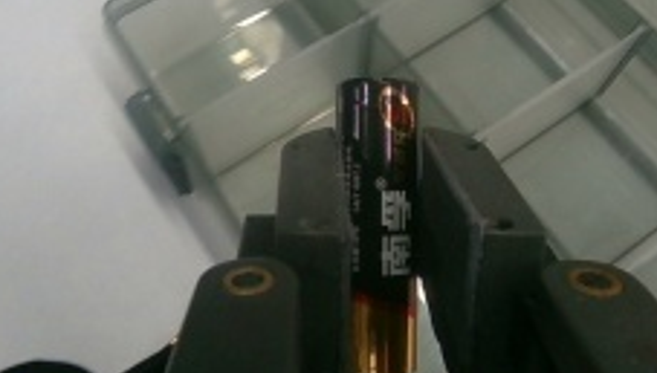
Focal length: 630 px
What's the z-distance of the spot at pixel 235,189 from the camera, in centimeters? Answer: Around 21 centimeters.
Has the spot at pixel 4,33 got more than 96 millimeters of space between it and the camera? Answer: yes
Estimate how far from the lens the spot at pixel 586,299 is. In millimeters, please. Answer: Close to 69 millimeters.
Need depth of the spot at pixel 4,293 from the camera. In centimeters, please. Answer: 20 centimeters.
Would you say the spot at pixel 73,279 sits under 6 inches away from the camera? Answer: no
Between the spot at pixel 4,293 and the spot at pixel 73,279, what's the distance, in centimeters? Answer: Just about 2 centimeters.
